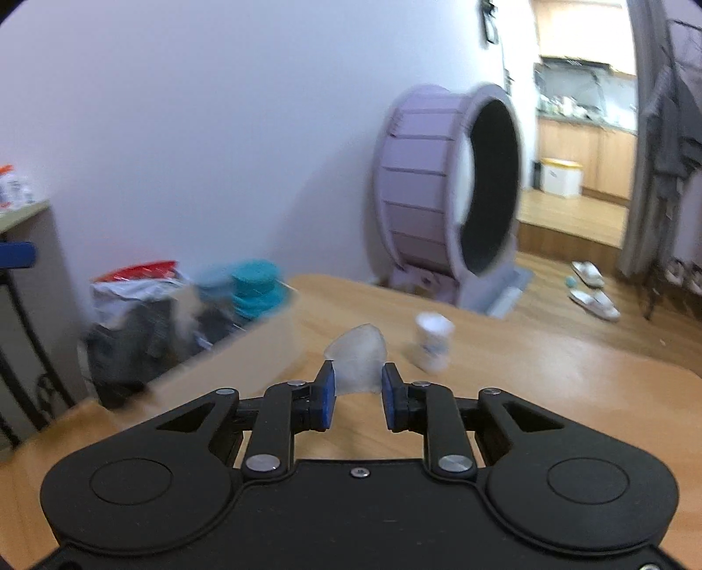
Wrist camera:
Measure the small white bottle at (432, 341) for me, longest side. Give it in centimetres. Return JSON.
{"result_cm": 5.3}
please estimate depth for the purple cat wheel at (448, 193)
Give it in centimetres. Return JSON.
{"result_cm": 89.5}
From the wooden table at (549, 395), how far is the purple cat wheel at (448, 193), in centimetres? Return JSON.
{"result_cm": 76.1}
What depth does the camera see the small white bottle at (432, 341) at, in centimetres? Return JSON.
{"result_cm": 27.0}
